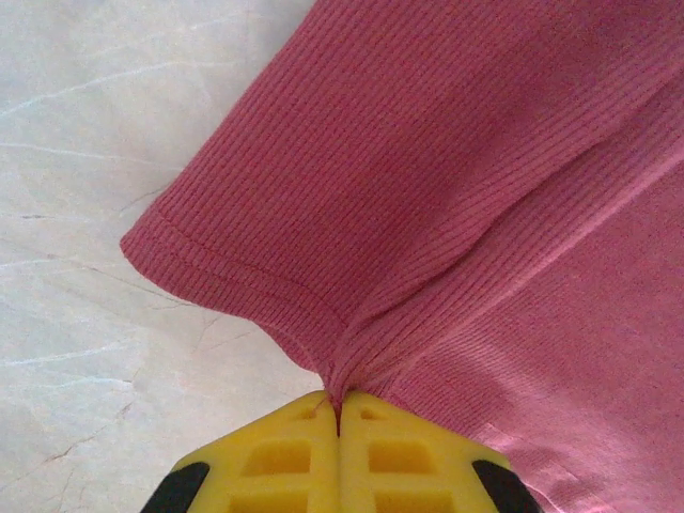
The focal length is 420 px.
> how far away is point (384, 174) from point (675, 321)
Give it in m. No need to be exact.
0.11m
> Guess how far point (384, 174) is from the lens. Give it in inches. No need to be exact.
4in
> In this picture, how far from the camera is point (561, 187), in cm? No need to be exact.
10cm
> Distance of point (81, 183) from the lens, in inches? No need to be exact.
4in
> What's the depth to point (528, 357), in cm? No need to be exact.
13cm
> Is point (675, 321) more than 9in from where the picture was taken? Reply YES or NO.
NO
